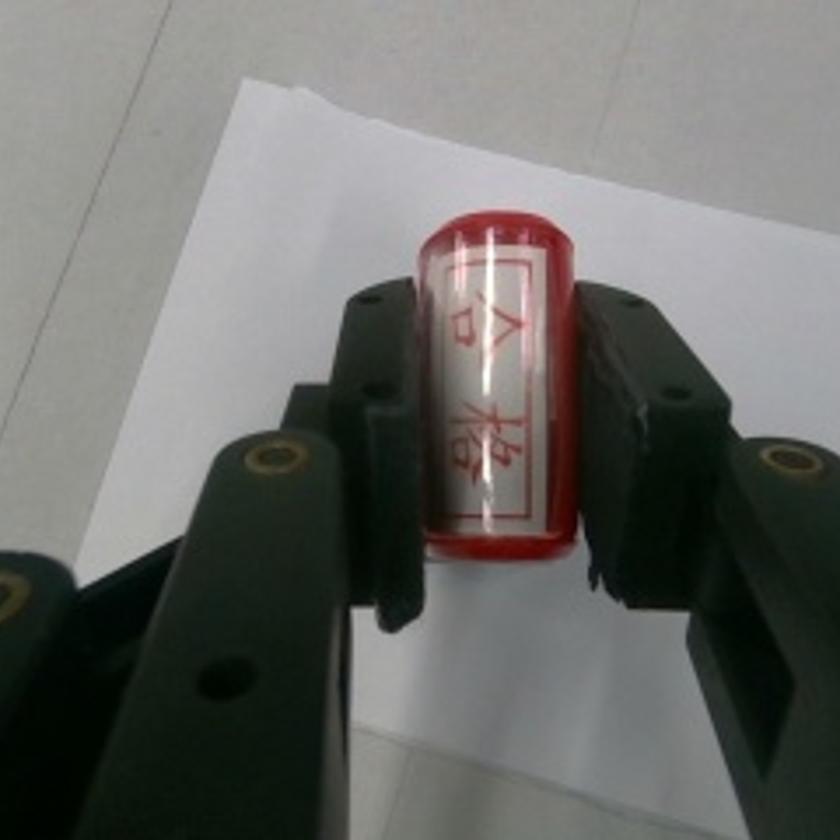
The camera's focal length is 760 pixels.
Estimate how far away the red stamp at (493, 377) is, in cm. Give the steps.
True size ≈ 4.8 cm
Endpoints: (493, 211), (493, 558)
Size in the image = 558 - 211 = 347 px
Distance from the camera = focal length * true size / size in the image = 760 * 4.8 / 347 = 10.5 cm
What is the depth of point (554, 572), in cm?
12.9
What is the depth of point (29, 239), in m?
0.149
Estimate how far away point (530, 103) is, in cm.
14.8
